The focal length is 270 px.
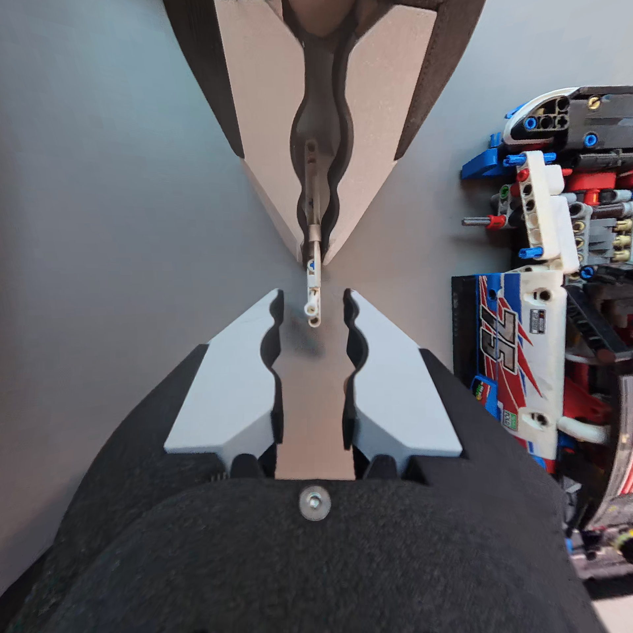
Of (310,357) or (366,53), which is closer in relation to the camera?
(366,53)

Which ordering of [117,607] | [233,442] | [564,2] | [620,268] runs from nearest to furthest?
[117,607] → [233,442] → [620,268] → [564,2]

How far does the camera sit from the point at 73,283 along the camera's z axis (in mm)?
150

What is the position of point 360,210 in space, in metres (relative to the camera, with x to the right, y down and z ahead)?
(0.021, -0.050, 0.124)

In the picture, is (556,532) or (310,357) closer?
(556,532)

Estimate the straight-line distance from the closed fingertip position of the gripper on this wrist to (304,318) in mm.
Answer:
21

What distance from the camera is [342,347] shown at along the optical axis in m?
0.169

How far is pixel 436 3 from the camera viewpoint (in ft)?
0.251

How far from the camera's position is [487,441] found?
2.52 inches

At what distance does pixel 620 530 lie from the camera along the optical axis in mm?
140

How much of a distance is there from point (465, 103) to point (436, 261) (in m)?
0.092

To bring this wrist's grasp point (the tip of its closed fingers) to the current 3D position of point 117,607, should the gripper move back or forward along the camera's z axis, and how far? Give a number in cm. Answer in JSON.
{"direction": "back", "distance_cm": 11.4}

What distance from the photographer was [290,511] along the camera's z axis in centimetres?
4.8

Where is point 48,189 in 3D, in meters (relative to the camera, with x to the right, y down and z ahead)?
(-0.144, -0.068, 0.143)

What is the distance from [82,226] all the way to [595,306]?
26.4 cm

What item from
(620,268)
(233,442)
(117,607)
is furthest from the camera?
(620,268)

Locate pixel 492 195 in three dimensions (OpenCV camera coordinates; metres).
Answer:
(0.109, -0.075, 0.164)

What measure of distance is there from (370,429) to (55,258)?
0.188 meters

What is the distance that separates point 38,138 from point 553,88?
0.291m

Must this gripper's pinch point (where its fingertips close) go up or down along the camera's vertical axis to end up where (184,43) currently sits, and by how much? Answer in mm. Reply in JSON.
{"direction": "up", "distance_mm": 67}

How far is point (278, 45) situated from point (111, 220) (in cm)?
12.6

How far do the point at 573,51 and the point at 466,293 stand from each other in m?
0.153

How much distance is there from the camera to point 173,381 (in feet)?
0.260

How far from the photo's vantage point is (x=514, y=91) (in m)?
0.157

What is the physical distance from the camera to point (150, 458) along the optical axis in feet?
0.197

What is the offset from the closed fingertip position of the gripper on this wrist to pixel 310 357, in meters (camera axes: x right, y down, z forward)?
(-0.004, 0.040, 0.015)

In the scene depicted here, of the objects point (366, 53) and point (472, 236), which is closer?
point (366, 53)
